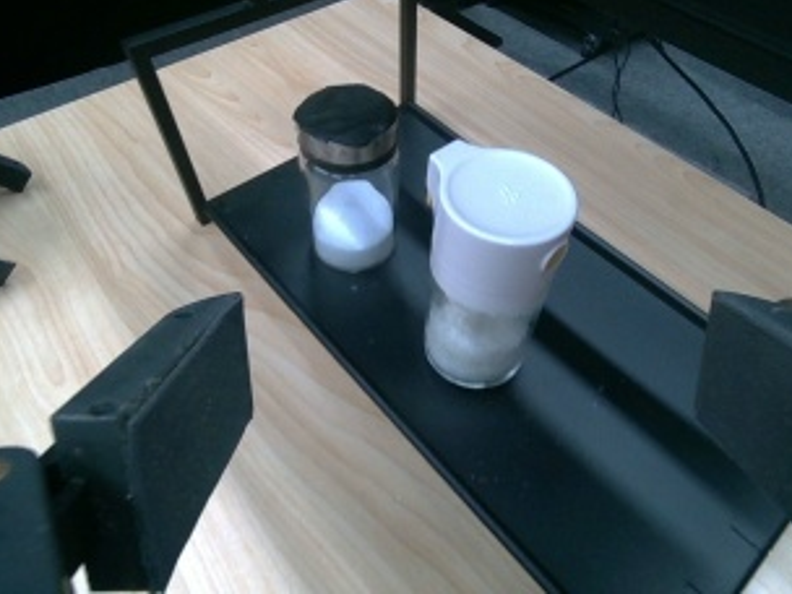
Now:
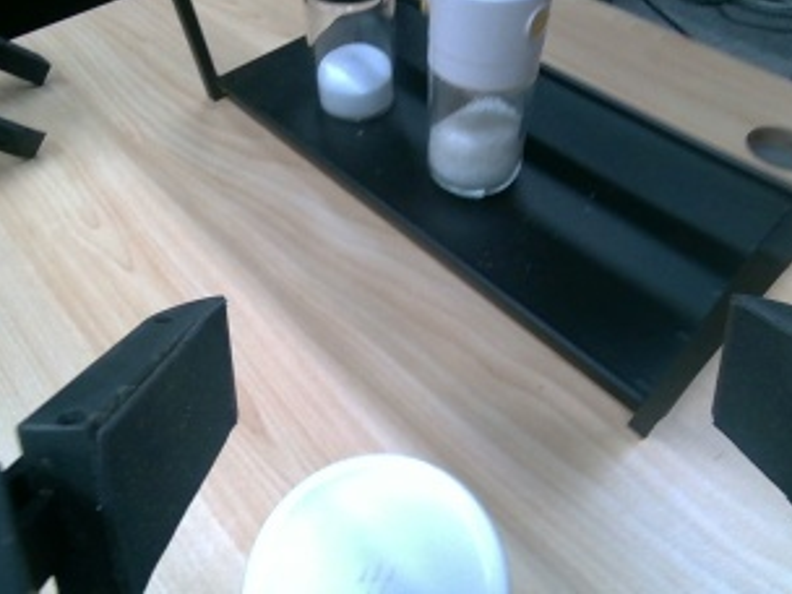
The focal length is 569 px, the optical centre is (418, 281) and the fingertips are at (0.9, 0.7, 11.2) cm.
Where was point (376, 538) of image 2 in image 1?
out of view
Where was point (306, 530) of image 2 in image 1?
out of view
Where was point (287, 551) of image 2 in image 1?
out of view
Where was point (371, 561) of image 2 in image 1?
out of view
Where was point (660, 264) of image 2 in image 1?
[672, 489]
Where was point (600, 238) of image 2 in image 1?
[606, 448]
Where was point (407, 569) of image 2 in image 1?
out of view
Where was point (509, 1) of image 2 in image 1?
[523, 245]
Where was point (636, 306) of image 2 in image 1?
[643, 546]
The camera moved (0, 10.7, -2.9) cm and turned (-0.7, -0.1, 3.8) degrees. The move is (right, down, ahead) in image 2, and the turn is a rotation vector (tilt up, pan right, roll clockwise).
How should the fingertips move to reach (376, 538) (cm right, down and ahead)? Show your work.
In image 1: out of view, so can't triangulate
Depth ≈ 13.1 cm
Right of the camera = (x − centre x) × depth / focal length = (376 − 418) × 13.1 / 569 = -1.0 cm
Down from the camera = (y − centre y) × depth / focal length = (538 − 281) × 13.1 / 569 = 5.9 cm
From the fingertips = (right, down, depth) − fingertips = (-1.0, 5.9, 13.1) − (0.9, 0.7, 11.2) = (-1.9, 5.2, 1.9) cm
Between the fingers? no
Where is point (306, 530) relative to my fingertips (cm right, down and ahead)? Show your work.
In image 1: out of view, so can't triangulate
Depth ≈ 13.2 cm
Right of the camera = (x − centre x) × depth / focal length = (306 − 418) × 13.2 / 569 = -2.6 cm
Down from the camera = (y − centre y) × depth / focal length = (530 − 281) × 13.2 / 569 = 5.8 cm
From the fingertips = (right, down, depth) − fingertips = (-2.6, 5.8, 13.2) − (0.9, 0.7, 11.2) = (-3.5, 5.1, 2.0) cm
Between the fingers? no
